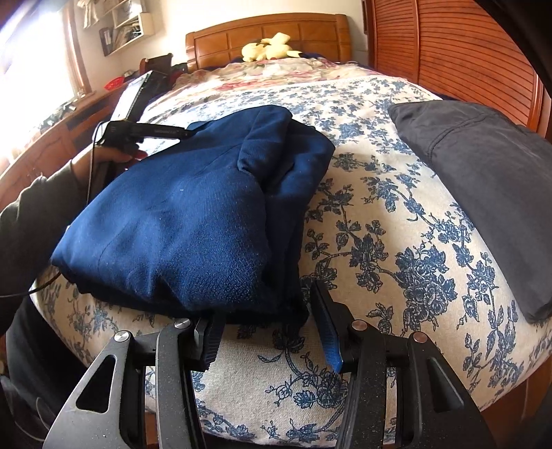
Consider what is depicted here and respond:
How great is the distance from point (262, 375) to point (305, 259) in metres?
0.083

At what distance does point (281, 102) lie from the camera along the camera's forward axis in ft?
1.633

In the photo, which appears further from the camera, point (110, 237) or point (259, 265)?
point (110, 237)

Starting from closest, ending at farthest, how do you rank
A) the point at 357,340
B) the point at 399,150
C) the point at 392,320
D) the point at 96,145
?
the point at 357,340 → the point at 392,320 → the point at 96,145 → the point at 399,150

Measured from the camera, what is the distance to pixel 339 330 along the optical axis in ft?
0.246

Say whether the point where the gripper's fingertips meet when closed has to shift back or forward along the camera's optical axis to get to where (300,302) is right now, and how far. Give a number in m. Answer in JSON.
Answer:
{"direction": "back", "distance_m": 0.020}

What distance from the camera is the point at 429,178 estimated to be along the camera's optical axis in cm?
20.3

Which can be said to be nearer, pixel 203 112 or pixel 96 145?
pixel 96 145

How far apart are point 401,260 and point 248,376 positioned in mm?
129

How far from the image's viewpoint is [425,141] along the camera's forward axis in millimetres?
194

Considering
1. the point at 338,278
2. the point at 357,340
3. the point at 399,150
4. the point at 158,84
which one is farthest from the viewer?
the point at 399,150

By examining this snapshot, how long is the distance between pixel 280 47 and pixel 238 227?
1.766 metres

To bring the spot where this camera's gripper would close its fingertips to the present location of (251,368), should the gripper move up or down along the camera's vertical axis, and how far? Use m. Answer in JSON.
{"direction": "down", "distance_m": 0.042}

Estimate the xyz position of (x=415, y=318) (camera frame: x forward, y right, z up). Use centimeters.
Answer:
(9.9, 8.8, -5.5)

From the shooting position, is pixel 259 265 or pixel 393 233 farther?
pixel 393 233

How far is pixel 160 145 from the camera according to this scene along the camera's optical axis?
41.4 centimetres

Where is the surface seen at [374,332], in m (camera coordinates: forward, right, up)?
(0.069, 0.041, -0.041)

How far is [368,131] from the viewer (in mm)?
318

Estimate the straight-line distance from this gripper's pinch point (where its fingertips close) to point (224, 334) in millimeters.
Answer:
42

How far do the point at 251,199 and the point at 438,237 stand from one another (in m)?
0.152

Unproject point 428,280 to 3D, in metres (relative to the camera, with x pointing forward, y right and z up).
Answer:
(0.114, 0.110, -0.036)

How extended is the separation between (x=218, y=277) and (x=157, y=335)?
0.038 meters

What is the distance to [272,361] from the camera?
101 millimetres

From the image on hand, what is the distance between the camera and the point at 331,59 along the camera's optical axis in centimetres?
129.6

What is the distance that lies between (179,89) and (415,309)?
1.511m

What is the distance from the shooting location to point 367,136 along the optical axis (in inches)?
11.92

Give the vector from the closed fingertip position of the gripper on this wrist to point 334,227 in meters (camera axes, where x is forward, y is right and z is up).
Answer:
(0.038, 0.051, 0.038)
